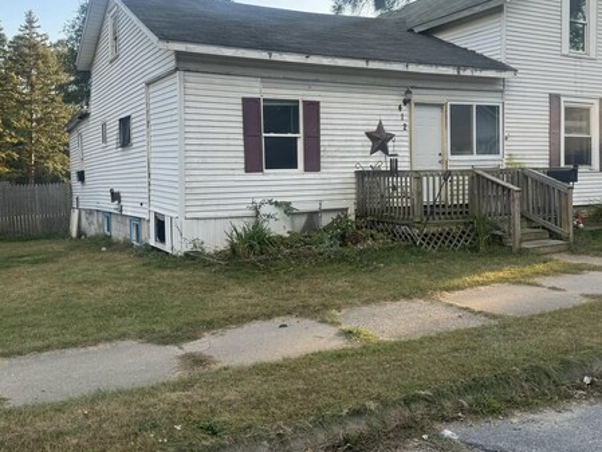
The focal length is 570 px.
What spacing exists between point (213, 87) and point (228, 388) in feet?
22.0

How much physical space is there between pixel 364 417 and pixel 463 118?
995cm

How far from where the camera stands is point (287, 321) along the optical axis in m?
5.96

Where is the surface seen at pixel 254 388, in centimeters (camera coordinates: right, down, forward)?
(-31, 108, 389)

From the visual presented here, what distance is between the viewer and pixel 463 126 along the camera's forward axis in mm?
12280

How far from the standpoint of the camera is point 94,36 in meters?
14.7

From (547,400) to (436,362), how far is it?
2.56ft

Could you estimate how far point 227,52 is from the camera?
9127mm

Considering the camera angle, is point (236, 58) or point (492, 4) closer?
point (236, 58)

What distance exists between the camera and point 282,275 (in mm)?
8306

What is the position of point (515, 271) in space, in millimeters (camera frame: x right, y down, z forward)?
(3097, 649, 8298)

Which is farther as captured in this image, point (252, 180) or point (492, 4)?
point (492, 4)

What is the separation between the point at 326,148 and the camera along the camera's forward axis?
1073 centimetres

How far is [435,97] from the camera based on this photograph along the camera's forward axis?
1183 cm

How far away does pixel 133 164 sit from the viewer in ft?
40.0

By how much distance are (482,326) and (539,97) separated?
932 cm

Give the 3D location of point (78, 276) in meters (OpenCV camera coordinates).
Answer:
(-3.43, 0.78, 8.82)

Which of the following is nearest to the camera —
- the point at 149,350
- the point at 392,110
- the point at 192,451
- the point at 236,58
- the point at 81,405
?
the point at 192,451

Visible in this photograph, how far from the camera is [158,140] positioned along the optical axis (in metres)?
10.5

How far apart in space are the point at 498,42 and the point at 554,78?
5.65ft

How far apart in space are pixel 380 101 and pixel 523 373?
783 centimetres

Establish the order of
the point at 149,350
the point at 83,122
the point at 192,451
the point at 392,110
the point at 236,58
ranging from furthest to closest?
the point at 83,122
the point at 392,110
the point at 236,58
the point at 149,350
the point at 192,451

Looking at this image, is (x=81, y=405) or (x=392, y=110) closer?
(x=81, y=405)
